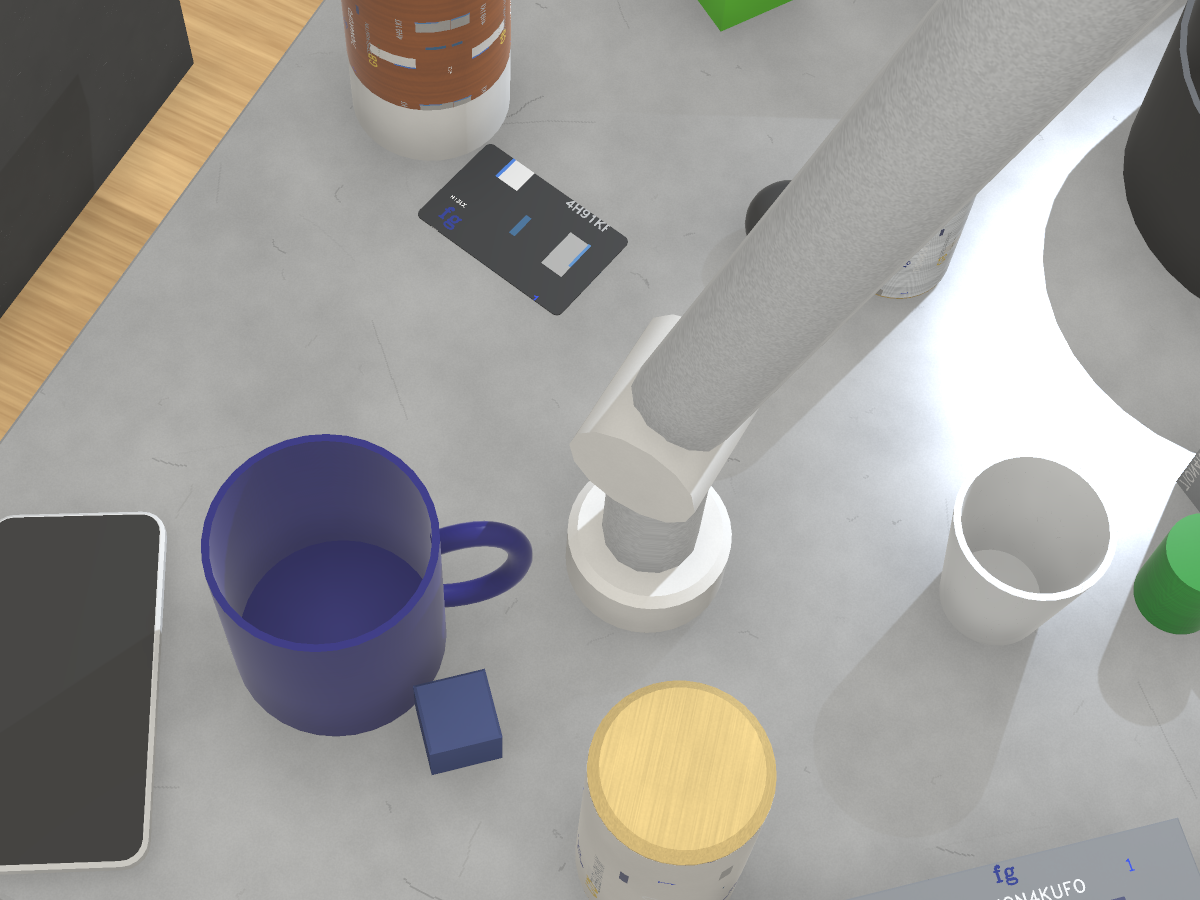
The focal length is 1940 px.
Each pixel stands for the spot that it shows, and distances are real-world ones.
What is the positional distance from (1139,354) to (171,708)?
460 millimetres

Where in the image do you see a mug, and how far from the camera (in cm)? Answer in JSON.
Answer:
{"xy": [339, 578], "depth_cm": 82.0}

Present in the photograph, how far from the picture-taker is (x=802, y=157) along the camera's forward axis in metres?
0.931

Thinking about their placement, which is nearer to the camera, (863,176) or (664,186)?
(863,176)

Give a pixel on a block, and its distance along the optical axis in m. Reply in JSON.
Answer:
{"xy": [458, 721], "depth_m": 0.768}

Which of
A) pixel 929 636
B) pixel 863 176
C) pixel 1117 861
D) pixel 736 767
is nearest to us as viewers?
pixel 863 176

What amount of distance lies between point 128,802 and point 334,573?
126 mm

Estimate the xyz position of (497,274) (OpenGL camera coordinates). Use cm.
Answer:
(-4.7, 8.1, -89.4)

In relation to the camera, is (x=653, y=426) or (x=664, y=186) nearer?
(x=653, y=426)

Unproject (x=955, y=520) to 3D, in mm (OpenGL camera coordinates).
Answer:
(141, -28, -766)

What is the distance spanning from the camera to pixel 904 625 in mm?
827

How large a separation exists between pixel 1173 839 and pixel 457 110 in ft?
1.453

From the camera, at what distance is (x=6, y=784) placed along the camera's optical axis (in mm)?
770

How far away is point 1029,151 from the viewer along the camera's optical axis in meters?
0.939

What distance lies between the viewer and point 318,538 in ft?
2.697

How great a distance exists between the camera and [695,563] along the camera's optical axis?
0.797 metres

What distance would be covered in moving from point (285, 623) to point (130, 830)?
0.344 ft

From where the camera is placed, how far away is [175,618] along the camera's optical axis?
0.813 meters

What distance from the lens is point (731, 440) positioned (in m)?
0.704
